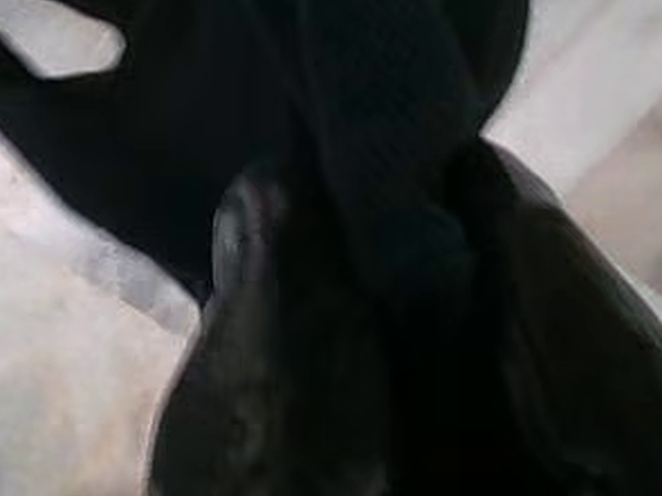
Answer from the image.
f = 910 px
What distance is the point at x=339, y=191 from the camera at? Answer: 68 mm or so.
What distance is the point at x=113, y=362 from the camera at? Answer: 898 mm or so.
What distance is the point at x=366, y=283 from the camera at? Answer: 64 mm or so.
What distance is the point at x=620, y=187 from the camera at? Answer: 975 mm or so.
What distance is the point at x=37, y=461 from the camera at? Answer: 905 mm or so.
What distance is the point at x=362, y=57 from the camera at? Answer: 69 mm or so.
What distance separates the point at x=362, y=57 from the point at x=113, y=362? Answer: I get 866 mm.
